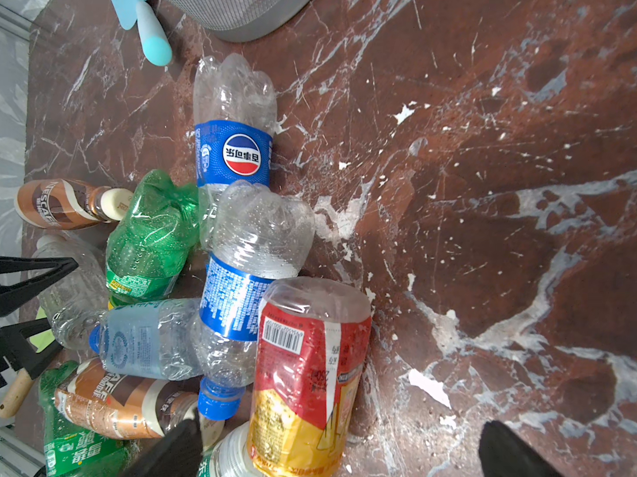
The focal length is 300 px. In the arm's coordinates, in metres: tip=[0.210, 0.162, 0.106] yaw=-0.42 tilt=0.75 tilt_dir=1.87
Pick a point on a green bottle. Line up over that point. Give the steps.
Green bottle: at (154, 236)
Spot straight below the gripper: (420, 365)
Error right in the picture ~ -0.185 m
Error up in the picture ~ 0.081 m
Picture right, in the arm's axes = (cos(yaw), sin(yaw)) = (cos(-0.42), sin(-0.42)) = (0.913, -0.408)
Picture up, in the arm's axes = (-sin(yaw), cos(yaw)) = (0.408, 0.913)
Move = error right * picture right + error up * picture up = -0.185 * (0.913, -0.408) + 0.081 * (0.408, 0.913) = (-0.136, 0.149) m
Goal = tip + move = (0.210, 0.162) + (-0.136, 0.149) = (0.074, 0.311) m
Distance to move = sqrt((-0.136)**2 + 0.149**2) = 0.202 m
Already lined up (within 0.02 m)? 0.202 >= 0.02, so no
